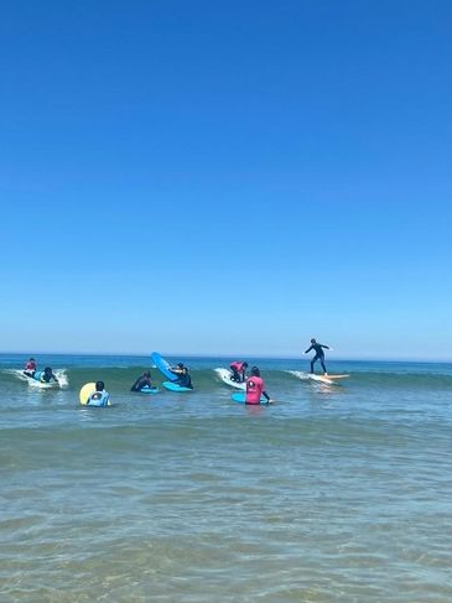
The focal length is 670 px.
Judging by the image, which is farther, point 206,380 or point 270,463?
point 206,380

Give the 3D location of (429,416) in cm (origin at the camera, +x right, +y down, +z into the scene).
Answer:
(880, 509, 2919)

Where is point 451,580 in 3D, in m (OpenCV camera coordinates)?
(2.66, 3.31, 7.88)

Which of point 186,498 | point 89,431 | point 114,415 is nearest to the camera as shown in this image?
point 186,498

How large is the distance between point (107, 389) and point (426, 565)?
35.5 m

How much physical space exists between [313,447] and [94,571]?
11819mm

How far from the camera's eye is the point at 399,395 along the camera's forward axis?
4421 cm

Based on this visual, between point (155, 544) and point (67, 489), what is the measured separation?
4.11m

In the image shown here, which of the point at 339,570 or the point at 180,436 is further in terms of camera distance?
the point at 180,436

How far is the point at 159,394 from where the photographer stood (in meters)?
39.1

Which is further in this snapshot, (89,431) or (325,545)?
(89,431)

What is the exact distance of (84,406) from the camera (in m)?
30.0

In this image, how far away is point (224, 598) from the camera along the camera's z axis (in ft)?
23.8

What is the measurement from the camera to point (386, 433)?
22.3m

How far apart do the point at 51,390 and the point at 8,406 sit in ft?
33.2

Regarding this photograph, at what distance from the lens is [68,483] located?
1322 centimetres

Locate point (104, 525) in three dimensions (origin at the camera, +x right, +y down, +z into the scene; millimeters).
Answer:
(-1832, 3410, 10034)

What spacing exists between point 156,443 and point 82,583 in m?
11.3

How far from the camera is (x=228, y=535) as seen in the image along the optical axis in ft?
31.5

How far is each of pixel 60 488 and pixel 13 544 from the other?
12.1 feet

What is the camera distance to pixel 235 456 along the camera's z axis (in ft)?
56.2

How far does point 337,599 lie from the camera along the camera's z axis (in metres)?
7.26

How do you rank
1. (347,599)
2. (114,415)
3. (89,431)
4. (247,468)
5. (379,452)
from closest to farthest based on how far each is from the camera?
(347,599) → (247,468) → (379,452) → (89,431) → (114,415)
